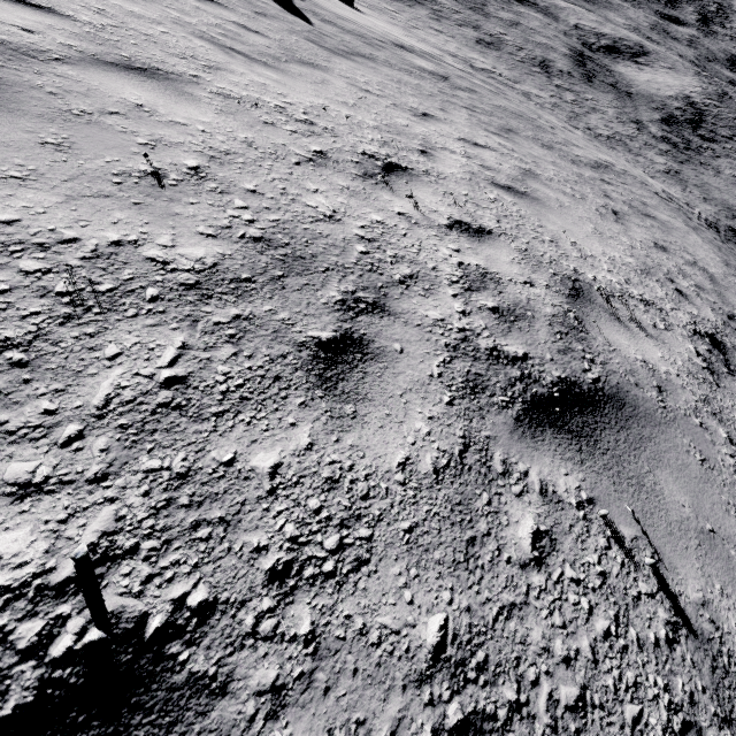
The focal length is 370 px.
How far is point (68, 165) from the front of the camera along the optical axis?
1780 mm

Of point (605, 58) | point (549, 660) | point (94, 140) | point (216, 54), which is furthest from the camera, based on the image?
point (605, 58)

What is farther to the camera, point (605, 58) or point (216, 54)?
point (605, 58)

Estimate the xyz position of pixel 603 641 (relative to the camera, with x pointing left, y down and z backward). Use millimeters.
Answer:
(-833, 967, -1303)

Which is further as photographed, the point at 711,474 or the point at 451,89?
the point at 451,89

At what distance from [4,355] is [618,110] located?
53674mm

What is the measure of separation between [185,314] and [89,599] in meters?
0.98

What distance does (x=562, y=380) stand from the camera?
225 cm

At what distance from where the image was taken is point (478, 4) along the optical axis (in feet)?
150

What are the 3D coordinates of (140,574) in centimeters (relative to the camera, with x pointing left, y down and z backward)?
(57, 52, -92)

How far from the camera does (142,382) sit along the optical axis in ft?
4.06

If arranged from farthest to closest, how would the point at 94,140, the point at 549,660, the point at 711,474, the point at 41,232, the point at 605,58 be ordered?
1. the point at 605,58
2. the point at 711,474
3. the point at 94,140
4. the point at 41,232
5. the point at 549,660

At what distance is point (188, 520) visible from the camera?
1.04 metres

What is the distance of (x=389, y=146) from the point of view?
4.23 metres

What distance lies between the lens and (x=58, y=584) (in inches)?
33.7

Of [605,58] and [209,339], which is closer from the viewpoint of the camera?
[209,339]

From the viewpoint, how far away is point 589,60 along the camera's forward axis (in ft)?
161

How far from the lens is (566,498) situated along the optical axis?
1.65 m

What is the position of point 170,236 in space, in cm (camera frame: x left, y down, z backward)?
(93, -62, -174)

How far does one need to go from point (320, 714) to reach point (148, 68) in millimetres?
4286

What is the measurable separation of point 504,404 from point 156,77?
11.9 ft

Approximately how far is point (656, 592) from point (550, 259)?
3057 mm

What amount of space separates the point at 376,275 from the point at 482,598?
1671 millimetres
